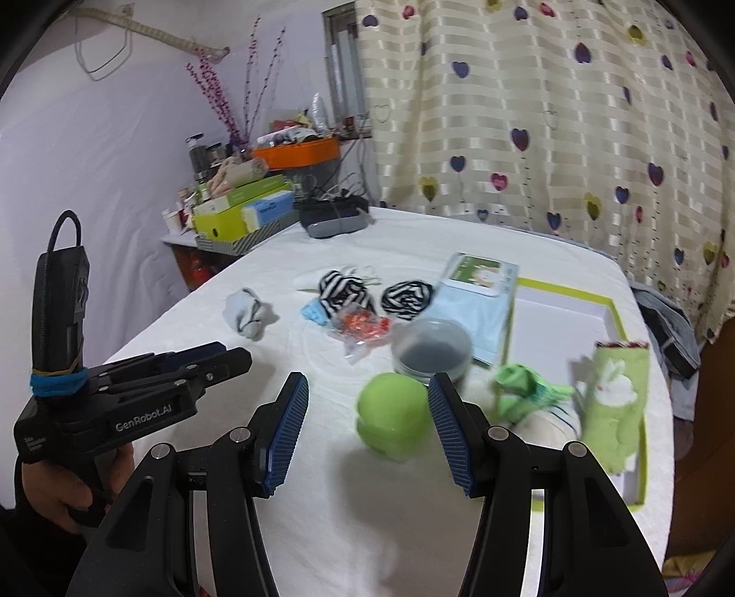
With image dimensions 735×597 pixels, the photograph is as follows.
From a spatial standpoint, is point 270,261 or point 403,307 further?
point 270,261

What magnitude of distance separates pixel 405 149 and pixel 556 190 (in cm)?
41.3

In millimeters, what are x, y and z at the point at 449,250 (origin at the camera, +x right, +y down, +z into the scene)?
(150, -101, 482)

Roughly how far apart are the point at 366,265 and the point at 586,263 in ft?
1.383

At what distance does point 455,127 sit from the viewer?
0.595 metres

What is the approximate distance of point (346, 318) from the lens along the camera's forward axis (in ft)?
1.052

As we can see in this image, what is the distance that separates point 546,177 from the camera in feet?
1.775

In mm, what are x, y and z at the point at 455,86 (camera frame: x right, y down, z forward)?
(227, -561, 526)

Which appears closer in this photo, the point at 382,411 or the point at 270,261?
the point at 382,411

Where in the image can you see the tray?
(613, 317)

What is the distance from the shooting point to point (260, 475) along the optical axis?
6.4 cm

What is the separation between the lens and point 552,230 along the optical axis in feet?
1.955

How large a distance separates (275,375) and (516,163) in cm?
75.4

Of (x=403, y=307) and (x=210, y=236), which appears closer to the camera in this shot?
(x=403, y=307)

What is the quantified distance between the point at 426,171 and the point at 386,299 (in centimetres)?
52.6

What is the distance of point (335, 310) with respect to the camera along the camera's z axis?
333 millimetres

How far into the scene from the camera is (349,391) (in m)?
0.269

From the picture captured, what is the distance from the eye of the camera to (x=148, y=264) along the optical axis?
94.1cm
